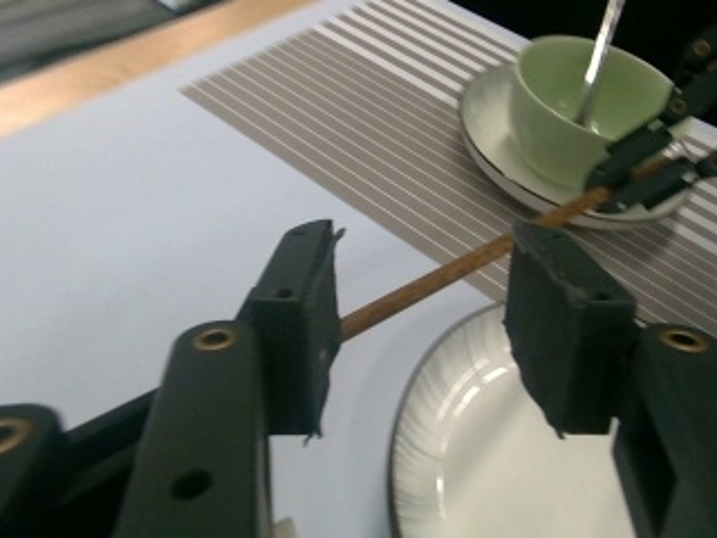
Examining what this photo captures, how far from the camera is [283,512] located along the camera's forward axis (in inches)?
8.25

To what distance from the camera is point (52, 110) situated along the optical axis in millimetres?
371

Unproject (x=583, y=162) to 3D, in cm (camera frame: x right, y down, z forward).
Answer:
(14.6, -6.9, 30.4)

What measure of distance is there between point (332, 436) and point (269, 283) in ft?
0.546

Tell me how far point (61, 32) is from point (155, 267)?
1.627 metres

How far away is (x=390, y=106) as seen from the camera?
1.292ft

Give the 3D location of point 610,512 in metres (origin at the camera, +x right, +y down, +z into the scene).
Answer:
(0.114, 0.110, 0.211)

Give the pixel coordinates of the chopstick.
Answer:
(444, 274)

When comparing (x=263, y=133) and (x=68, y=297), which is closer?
(x=68, y=297)

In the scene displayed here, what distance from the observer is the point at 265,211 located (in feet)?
1.022

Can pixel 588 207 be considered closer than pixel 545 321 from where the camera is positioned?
No

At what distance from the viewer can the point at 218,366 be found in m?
0.069

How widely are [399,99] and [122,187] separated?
0.725 feet

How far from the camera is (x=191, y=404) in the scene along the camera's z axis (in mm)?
62

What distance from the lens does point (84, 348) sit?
246 millimetres

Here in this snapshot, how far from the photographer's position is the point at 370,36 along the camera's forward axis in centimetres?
45.7

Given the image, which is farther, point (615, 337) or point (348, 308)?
point (348, 308)

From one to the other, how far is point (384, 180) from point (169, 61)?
22.8cm
